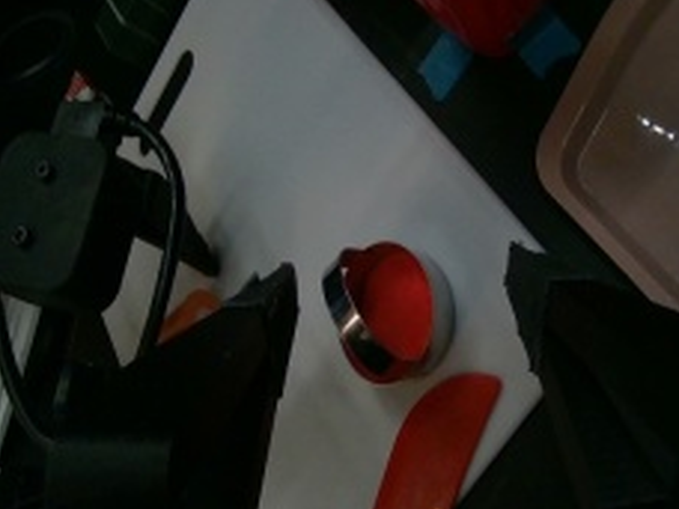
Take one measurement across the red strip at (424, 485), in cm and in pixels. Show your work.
True size ~ 4.5 cm
Endpoints: (384, 470), (456, 498)
Size in the image = sqrt((456 - 384)**2 + (498 - 470)**2) = 77 px
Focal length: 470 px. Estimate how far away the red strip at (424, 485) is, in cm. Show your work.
Depth = focal length * true size / size in the image = 470 * 4.5 / 77 = 27.5 cm
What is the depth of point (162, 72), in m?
0.473
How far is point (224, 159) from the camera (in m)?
0.405
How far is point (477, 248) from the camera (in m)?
0.277
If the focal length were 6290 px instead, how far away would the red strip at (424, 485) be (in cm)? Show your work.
Depth = focal length * true size / size in the image = 6290 * 4.5 / 77 = 367.6 cm
